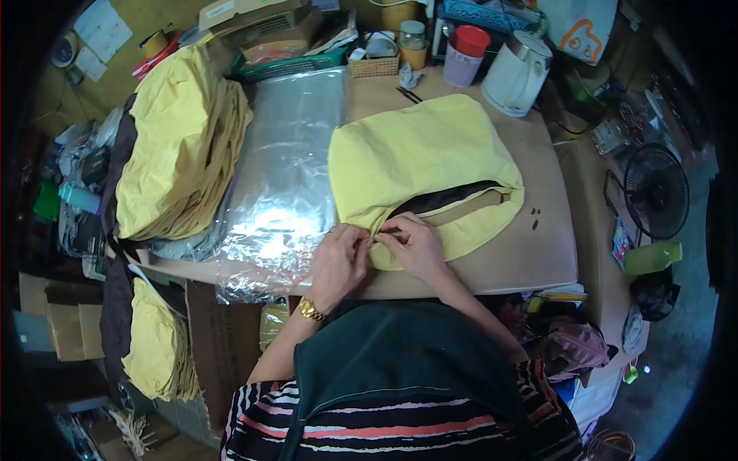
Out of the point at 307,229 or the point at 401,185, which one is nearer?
the point at 401,185

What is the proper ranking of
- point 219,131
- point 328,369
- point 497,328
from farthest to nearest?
1. point 219,131
2. point 497,328
3. point 328,369

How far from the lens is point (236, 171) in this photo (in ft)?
1.50

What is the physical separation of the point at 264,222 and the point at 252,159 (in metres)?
0.16

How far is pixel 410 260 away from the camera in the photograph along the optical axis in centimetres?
34.6

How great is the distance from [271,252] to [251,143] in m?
0.26

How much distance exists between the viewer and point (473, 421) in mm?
139

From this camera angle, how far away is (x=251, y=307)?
37.18 inches

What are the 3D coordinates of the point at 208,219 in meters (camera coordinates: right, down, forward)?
(-0.320, -0.030, 0.403)

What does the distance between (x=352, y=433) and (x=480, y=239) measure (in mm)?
376

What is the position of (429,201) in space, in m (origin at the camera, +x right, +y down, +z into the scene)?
(0.121, -0.062, 0.434)

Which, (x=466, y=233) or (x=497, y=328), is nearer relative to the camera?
(x=497, y=328)

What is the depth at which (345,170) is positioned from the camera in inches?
14.45

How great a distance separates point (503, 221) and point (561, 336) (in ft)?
0.91

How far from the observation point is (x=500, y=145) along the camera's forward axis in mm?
374

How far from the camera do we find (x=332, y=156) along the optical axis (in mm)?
382

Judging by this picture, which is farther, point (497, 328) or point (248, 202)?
point (248, 202)

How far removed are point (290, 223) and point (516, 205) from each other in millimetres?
443

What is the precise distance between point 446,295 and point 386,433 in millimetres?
233

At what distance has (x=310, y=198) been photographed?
44.5cm

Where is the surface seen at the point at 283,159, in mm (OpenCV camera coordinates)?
(-175, -159, 463)

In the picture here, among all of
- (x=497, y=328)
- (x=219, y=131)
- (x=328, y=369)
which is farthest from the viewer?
(x=219, y=131)

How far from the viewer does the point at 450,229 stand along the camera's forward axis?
0.41 meters
